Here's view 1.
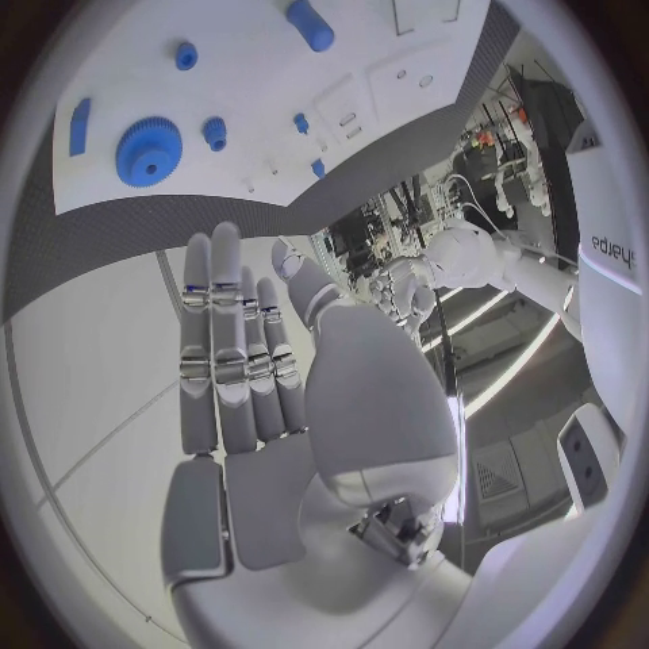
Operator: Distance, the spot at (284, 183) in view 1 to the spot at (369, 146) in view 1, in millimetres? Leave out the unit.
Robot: 182
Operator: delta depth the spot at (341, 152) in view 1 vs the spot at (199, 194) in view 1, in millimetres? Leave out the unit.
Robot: 78
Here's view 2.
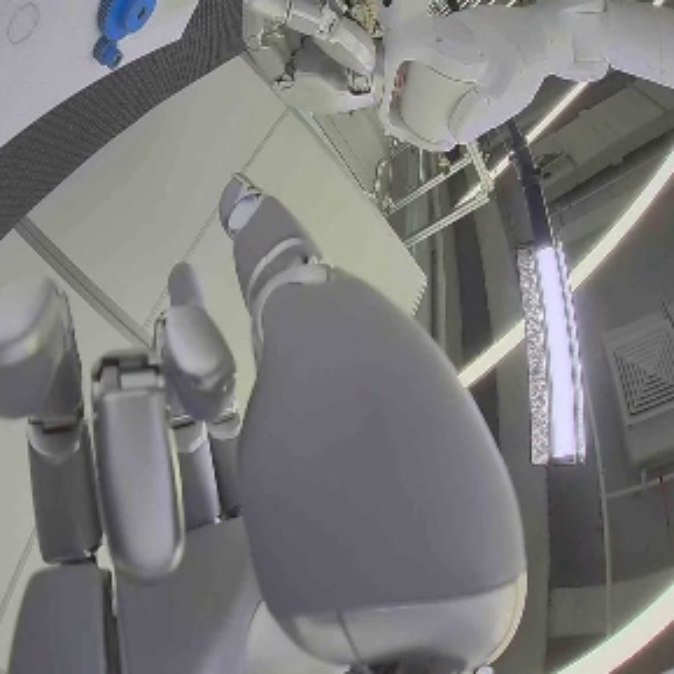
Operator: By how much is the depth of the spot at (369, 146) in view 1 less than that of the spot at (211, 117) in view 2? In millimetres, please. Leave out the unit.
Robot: 785
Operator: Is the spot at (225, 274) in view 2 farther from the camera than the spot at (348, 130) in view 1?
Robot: Yes.
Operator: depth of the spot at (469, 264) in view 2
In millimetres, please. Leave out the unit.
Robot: 2863
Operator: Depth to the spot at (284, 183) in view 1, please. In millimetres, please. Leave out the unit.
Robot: 295
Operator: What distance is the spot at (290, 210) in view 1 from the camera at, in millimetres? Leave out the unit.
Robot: 435
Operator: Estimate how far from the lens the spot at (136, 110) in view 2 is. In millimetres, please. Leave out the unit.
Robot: 371
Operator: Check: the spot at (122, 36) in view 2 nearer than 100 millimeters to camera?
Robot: No.
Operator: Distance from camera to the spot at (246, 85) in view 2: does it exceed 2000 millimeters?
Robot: No.
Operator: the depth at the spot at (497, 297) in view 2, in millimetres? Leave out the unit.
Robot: 2595
